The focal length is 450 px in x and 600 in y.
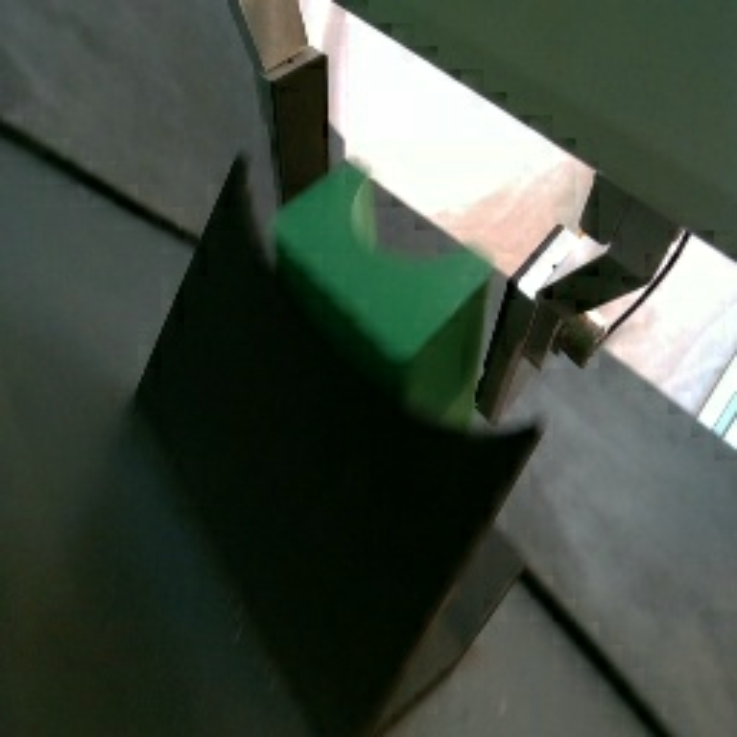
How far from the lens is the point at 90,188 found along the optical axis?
1.046ft

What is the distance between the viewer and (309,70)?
136 mm

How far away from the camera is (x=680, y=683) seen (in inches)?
10.25

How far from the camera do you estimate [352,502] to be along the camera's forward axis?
112 mm

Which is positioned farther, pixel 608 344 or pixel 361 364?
pixel 608 344

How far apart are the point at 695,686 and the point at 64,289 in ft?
1.199

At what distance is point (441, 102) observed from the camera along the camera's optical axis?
656 mm

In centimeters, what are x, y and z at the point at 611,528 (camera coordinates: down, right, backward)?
(8.2, 17.6, -31.2)

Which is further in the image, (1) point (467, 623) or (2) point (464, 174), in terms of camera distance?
(2) point (464, 174)

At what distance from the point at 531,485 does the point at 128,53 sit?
0.394 meters

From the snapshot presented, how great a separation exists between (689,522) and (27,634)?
379 mm

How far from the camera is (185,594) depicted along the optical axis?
4.43 inches

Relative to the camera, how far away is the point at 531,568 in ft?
0.971

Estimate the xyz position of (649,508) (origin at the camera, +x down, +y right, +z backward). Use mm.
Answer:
(74, 208, -321)

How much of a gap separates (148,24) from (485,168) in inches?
16.28

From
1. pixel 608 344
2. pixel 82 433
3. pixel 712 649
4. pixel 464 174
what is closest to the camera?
pixel 82 433

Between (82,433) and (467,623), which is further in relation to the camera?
(467,623)

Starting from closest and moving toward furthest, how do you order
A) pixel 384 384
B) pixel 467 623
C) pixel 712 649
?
pixel 384 384, pixel 467 623, pixel 712 649

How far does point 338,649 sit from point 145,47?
390 mm

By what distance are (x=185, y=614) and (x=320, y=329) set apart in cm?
6.3

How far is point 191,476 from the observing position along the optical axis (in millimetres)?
144

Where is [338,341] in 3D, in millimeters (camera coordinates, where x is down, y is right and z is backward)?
(-6, -6, -119)

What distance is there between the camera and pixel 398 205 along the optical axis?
532 mm
